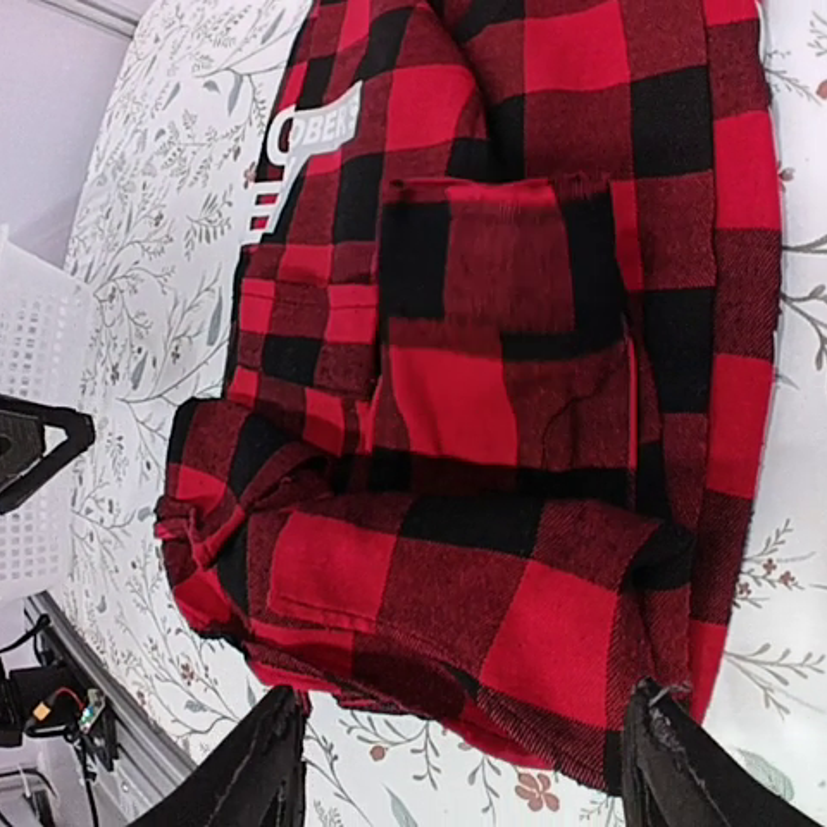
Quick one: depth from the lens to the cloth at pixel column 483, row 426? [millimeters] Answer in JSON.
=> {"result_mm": 180}
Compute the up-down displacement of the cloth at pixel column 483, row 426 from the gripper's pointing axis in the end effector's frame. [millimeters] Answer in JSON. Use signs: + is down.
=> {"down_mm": -6}
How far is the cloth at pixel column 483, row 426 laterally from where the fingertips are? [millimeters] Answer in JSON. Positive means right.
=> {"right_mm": 8}
